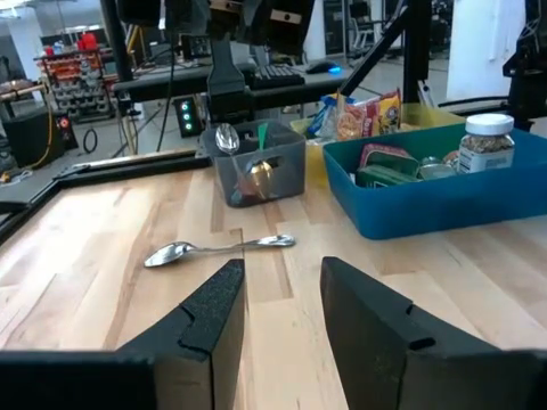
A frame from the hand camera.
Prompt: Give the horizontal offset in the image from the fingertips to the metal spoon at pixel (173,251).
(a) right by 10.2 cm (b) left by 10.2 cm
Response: b

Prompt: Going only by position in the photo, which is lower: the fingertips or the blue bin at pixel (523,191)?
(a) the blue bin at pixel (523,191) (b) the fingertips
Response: b

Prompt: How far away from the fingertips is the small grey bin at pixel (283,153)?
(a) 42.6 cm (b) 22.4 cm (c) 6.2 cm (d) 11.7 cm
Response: a

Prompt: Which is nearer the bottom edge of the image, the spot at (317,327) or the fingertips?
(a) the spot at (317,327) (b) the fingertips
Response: a

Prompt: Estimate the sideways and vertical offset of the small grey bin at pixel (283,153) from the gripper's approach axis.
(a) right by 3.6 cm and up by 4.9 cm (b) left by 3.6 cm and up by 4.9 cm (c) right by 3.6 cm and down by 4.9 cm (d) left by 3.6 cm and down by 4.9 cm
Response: c

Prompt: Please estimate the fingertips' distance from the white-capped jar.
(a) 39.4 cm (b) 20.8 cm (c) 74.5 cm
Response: a

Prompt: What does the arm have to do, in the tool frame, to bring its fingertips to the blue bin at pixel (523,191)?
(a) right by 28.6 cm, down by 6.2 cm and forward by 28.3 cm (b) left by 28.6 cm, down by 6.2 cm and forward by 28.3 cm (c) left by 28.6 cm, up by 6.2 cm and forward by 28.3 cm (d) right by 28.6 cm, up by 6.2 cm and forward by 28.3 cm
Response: a

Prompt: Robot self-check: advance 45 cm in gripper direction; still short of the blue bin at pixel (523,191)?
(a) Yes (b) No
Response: b

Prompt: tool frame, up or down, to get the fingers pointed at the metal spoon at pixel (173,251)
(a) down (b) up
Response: a

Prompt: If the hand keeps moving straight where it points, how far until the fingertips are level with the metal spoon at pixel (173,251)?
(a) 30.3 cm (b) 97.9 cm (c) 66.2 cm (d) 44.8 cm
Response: a

